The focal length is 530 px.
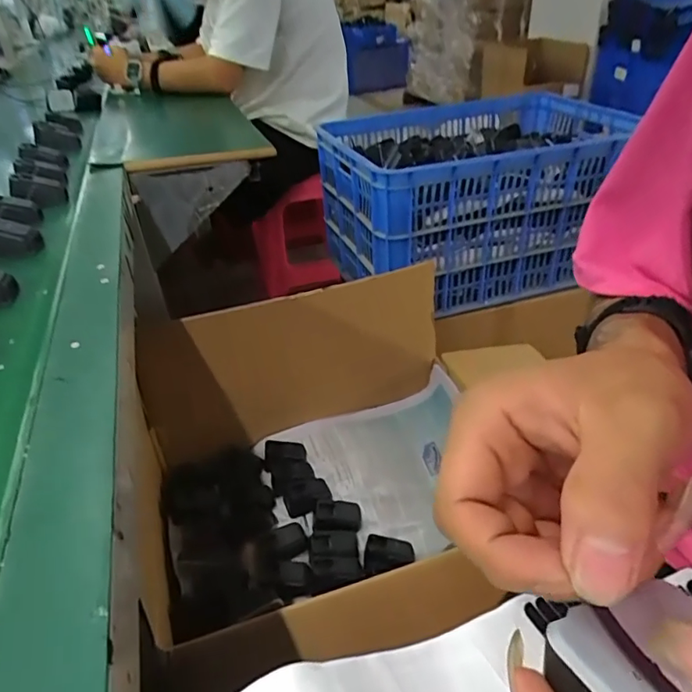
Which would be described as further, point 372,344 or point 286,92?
point 286,92

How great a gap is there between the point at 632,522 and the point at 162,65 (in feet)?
5.410

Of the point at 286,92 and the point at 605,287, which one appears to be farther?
the point at 286,92

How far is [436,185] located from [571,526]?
76.7 cm

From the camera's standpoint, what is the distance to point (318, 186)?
1.604m

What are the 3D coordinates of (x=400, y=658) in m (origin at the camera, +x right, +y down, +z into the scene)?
(0.025, 0.144, 0.245)

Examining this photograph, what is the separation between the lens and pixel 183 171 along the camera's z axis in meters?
0.870

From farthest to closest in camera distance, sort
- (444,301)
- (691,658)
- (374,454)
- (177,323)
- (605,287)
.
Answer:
(444,301) → (374,454) → (177,323) → (605,287) → (691,658)

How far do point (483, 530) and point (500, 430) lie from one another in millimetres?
34

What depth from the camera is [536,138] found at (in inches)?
43.57

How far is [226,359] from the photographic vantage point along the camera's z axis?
80.2 cm

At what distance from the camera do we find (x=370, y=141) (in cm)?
114.6

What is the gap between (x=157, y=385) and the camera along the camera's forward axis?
0.782m

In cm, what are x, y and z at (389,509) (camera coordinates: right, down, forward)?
(6.3, 23.9, 77.2)

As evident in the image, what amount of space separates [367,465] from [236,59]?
1133 millimetres

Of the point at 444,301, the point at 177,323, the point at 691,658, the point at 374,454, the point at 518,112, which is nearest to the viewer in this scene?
the point at 691,658

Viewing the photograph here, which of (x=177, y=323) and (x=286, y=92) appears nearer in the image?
(x=177, y=323)

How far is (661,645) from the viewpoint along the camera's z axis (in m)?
0.150

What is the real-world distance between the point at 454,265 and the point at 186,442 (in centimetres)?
55.4

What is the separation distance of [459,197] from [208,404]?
1.749 feet

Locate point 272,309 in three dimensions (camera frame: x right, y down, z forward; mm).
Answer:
(-107, -53, 766)

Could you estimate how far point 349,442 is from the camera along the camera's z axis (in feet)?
2.882

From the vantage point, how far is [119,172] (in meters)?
0.851
